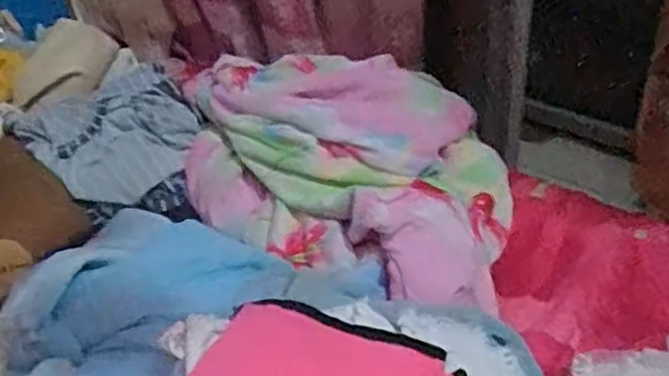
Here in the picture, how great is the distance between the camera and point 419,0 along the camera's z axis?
117.2cm

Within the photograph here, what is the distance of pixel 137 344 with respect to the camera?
0.650 meters

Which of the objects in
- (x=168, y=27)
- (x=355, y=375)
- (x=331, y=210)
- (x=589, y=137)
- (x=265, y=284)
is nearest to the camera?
(x=355, y=375)

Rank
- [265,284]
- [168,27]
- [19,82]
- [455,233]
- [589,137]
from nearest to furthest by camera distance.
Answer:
[265,284] → [455,233] → [19,82] → [168,27] → [589,137]

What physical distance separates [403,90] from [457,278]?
0.298 metres

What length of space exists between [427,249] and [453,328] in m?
0.119

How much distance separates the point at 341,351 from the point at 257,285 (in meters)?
0.137

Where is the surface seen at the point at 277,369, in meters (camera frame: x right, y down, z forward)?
(-0.046, 0.146, 0.566)

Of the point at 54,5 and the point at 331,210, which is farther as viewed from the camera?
the point at 54,5

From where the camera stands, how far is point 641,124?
1828mm

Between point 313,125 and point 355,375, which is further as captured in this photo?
point 313,125

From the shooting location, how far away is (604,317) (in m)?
0.789

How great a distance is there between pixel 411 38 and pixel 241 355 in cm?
78.0

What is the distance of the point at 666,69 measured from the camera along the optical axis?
5.652ft

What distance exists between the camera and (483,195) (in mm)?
900

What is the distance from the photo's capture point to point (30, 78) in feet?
3.682

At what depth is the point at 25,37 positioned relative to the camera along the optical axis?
114.8cm

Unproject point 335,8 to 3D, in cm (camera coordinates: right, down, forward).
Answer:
(0.3, -30.5, 119.3)

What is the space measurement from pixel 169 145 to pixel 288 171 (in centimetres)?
20.5

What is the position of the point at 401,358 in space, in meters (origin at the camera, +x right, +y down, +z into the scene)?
(0.057, 0.146, 0.600)

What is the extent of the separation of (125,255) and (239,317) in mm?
185

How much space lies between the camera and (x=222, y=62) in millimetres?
1028

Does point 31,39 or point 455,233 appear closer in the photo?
point 455,233
